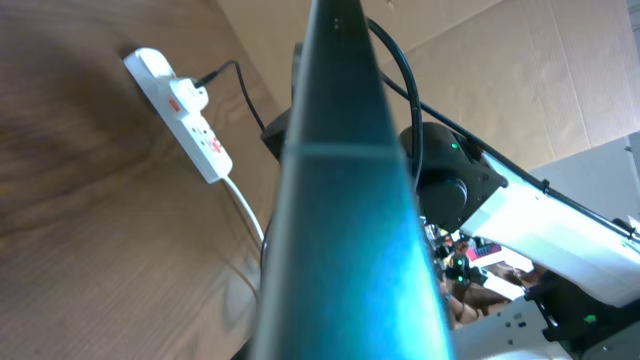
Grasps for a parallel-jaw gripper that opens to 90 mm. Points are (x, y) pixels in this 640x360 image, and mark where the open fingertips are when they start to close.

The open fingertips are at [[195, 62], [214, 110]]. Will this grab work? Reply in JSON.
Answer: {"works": true}

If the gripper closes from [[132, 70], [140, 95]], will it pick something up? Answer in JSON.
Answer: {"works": false, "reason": "misses"}

